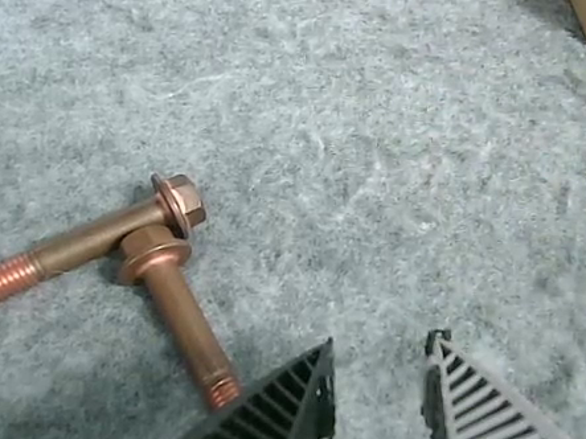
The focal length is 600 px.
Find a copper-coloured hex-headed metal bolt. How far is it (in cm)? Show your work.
Location: (156, 254)
Endpoints: (133, 233), (238, 379)
Size in pixels = sqrt((238 - 133)^2 + (379 - 233)^2) = 180 px
Physical size: about 4.9 cm
Depth = focal length * physical size / size in pixels = 600 * 4.9 / 180 = 16.3 cm
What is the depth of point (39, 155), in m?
0.184
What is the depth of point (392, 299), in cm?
18.5
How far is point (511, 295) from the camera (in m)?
0.193
